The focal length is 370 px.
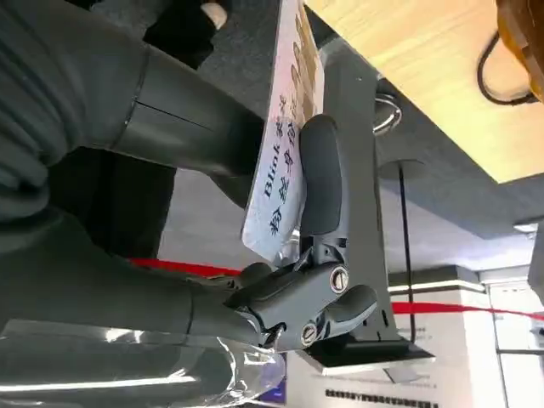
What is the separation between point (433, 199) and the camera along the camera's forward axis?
8.782 ft

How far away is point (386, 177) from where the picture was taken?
234.4cm

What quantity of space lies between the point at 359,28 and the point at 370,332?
84.4cm

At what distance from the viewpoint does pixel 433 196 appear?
2630 mm

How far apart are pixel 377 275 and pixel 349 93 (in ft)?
2.14

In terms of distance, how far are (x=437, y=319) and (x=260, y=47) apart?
182.27 inches

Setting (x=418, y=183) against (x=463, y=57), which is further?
(x=418, y=183)

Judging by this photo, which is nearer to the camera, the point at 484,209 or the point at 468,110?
the point at 468,110

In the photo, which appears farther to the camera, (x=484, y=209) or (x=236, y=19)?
(x=484, y=209)

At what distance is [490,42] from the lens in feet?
0.95

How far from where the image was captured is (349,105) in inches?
50.76

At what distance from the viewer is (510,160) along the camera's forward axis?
1.552ft

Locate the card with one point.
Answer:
[281, 153]

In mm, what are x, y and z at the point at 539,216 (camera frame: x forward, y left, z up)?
(2964, -2301, -106)

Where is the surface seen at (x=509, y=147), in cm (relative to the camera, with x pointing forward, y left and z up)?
(44.3, -30.2, 7.2)

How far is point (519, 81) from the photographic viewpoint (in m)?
0.33

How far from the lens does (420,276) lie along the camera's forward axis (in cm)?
505.3

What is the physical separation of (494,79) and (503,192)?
2.65 m
